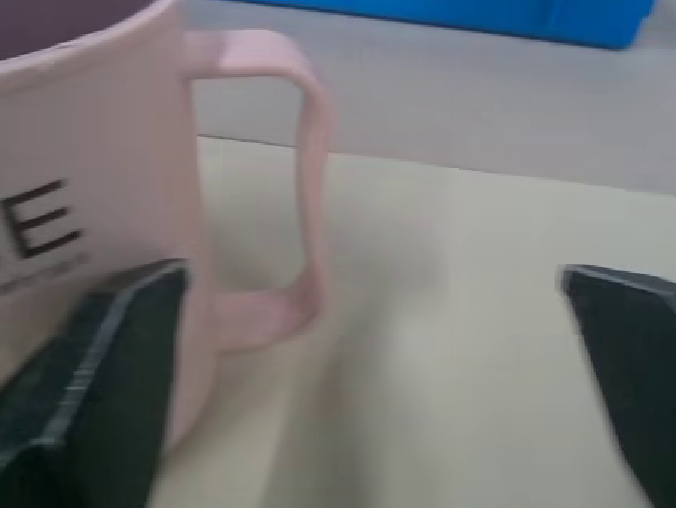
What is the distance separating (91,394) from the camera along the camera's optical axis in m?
0.063

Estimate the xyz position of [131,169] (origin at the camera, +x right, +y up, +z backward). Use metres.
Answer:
(-0.031, 0.013, -0.087)

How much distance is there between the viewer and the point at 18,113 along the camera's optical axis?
0.237 ft

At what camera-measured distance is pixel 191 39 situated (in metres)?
0.115

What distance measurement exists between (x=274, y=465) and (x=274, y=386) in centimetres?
2.1

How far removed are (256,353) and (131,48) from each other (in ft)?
0.313

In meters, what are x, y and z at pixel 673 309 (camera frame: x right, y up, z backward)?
(0.042, -0.007, -0.074)

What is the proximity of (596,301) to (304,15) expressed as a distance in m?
0.308

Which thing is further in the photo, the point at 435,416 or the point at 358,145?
the point at 358,145

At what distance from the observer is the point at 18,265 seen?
0.087 meters

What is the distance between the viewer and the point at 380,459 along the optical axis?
5.48 inches

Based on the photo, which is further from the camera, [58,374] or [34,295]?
[34,295]

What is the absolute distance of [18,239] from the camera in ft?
0.275

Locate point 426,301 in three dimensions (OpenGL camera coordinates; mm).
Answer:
(26, -14, -175)

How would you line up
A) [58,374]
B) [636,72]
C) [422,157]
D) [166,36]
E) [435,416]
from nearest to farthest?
[58,374] < [166,36] < [435,416] < [422,157] < [636,72]

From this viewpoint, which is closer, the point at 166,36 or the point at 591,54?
the point at 166,36

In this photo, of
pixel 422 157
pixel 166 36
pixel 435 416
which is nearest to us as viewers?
pixel 166 36

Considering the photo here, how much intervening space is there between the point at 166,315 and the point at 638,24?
33.0cm

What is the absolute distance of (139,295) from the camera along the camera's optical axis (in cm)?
8.2

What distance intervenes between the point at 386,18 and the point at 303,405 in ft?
0.895

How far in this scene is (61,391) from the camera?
0.062 m

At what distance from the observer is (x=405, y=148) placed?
244mm

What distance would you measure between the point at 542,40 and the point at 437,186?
0.177m
